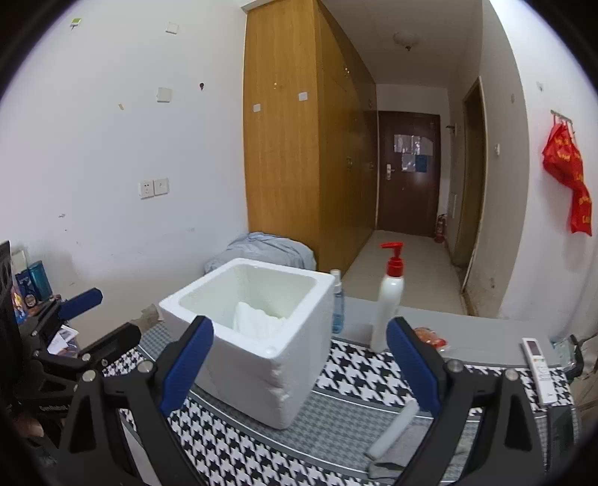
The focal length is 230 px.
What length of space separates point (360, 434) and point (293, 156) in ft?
4.764

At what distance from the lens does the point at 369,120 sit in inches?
101.57

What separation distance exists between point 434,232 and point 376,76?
2.685 meters

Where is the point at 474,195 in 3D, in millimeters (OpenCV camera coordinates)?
(1972, -665, 1954)

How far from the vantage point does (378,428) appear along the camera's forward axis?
23.0 cm

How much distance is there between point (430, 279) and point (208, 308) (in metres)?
2.332

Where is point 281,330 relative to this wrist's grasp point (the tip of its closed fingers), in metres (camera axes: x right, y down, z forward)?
(-0.018, 0.037, 0.083)

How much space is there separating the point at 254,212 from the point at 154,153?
888 millimetres

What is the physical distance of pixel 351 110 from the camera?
5.922 ft

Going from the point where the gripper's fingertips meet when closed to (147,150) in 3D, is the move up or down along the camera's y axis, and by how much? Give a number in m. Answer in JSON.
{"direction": "up", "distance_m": 0.563}

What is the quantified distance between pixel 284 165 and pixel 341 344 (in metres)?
1.296

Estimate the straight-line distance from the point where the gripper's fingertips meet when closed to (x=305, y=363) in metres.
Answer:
0.155

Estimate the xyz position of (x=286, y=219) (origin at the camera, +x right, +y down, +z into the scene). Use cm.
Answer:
(-8.7, -24.3, 157.2)

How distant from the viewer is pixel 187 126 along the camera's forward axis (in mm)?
1058

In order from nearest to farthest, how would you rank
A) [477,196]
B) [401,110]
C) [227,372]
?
[227,372] < [477,196] < [401,110]

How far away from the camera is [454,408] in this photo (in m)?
0.045

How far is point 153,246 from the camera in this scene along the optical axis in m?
1.045

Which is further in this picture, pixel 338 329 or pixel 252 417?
pixel 338 329

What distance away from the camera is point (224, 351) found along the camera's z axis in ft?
0.675

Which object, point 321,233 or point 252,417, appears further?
point 321,233

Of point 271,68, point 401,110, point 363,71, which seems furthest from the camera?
point 401,110

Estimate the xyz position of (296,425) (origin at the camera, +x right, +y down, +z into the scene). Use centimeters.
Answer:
(-0.4, 23.2, 24.8)

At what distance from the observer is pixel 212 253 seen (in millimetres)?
1445

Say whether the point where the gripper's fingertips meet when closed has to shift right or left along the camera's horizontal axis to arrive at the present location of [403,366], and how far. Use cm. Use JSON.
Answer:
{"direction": "right", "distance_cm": 4.5}

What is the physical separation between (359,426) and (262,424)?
133 millimetres

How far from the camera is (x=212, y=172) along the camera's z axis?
51.99 inches

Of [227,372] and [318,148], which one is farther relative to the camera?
[318,148]
